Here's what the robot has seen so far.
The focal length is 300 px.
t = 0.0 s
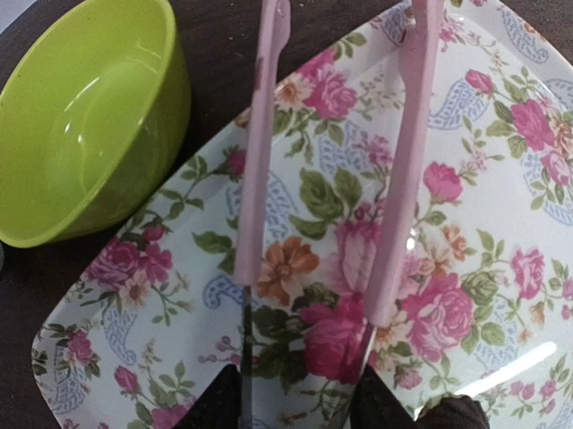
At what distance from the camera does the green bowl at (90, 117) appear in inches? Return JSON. {"estimate_in": 5.0}
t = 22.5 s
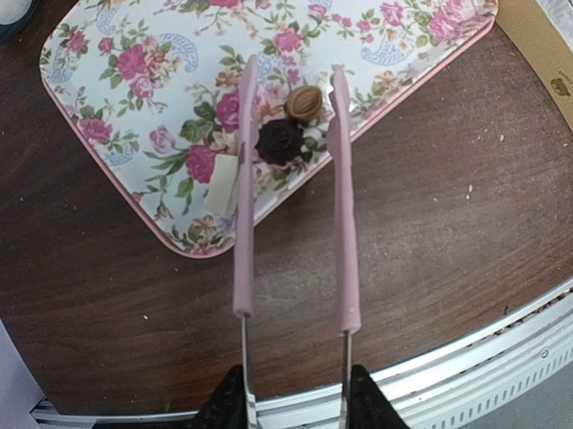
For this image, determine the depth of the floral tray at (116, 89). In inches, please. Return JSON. {"estimate_in": 6.7}
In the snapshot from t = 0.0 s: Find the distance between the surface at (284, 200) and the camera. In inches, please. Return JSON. {"estimate_in": 4.3}
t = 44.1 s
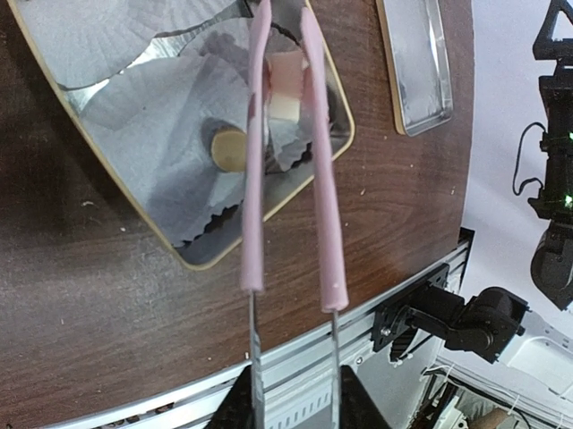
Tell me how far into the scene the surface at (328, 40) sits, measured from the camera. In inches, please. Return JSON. {"estimate_in": 7.6}
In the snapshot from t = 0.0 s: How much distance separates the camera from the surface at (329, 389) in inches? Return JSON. {"estimate_in": 3.8}
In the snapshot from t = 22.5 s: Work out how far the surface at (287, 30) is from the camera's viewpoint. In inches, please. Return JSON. {"estimate_in": 6.5}
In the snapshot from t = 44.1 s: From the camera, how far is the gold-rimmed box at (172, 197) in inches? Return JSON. {"estimate_in": 5.8}
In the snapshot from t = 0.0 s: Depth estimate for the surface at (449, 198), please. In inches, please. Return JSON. {"estimate_in": 3.9}
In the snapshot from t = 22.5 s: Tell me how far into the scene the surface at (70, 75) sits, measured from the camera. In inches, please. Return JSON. {"estimate_in": 6.5}
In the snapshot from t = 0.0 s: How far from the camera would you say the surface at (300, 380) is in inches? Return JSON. {"estimate_in": 3.8}
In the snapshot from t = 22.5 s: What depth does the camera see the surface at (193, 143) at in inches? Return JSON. {"estimate_in": 7.1}
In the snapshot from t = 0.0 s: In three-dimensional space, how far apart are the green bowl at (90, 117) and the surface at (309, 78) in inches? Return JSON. {"estimate_in": 4.5}
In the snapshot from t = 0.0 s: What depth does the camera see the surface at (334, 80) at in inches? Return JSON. {"estimate_in": 4.3}
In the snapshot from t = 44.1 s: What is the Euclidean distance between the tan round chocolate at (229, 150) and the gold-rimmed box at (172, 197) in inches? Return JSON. {"estimate_in": 1.5}
